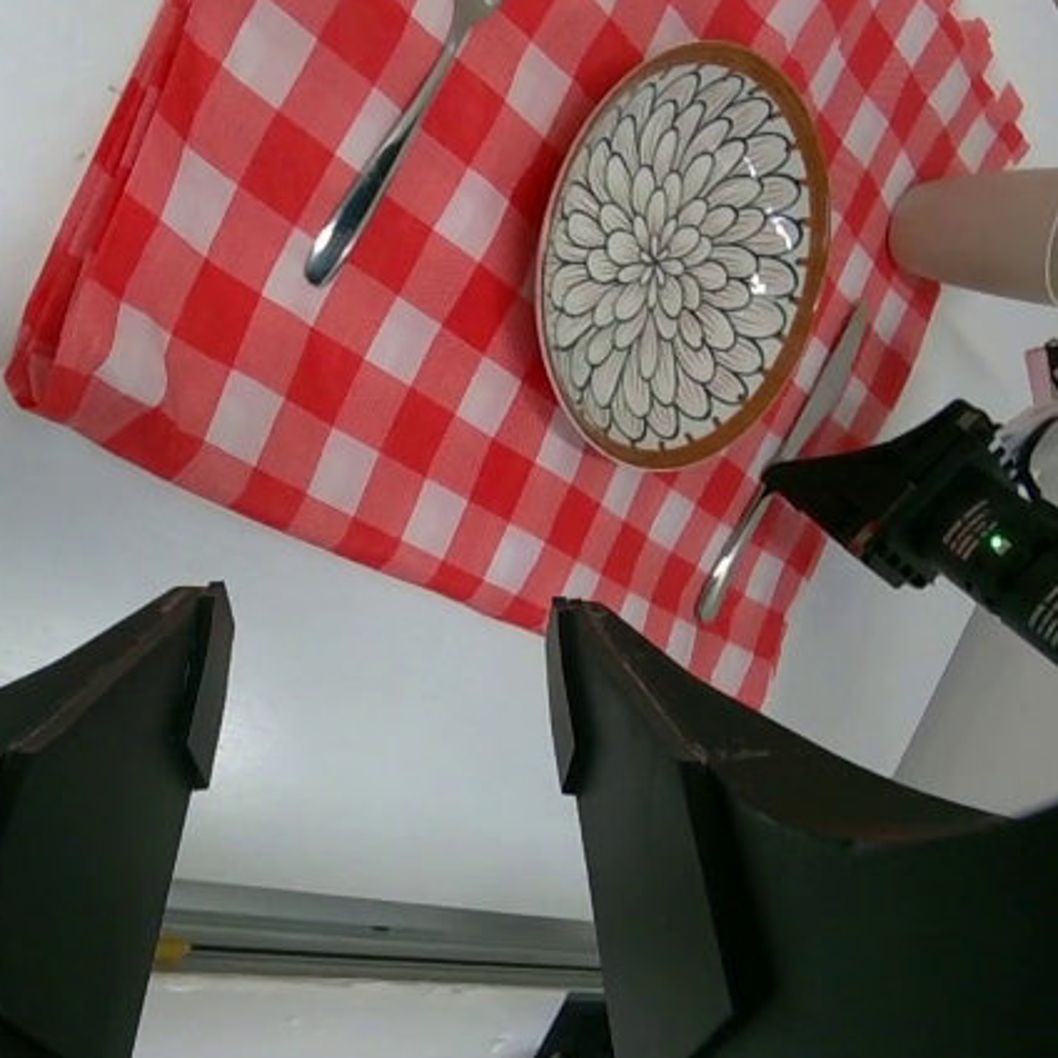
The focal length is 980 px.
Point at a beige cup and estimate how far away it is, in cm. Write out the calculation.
Position in the image: (1029, 233)
Opposite edges: (1004, 173), (1004, 295)
Apparent size = 295 - 173 = 122 px
True size ~ 7.0 cm
Depth = focal length * true size / apparent size = 980 * 7.0 / 122 = 56.2 cm
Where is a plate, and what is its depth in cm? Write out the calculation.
Position in the image: (684, 223)
Opposite edges: (628, 461), (737, 46)
Apparent size = sqrt((737 - 628)**2 + (461 - 46)**2) = 429 px
True size ~ 20.4 cm
Depth = focal length * true size / apparent size = 980 * 20.4 / 429 = 46.6 cm
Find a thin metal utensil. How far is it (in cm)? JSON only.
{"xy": [839, 365], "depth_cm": 62.1}
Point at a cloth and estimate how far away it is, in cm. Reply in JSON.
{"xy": [375, 415], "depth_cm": 43.6}
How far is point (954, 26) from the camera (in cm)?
58.6
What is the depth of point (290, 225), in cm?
39.3
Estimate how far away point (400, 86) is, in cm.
39.9
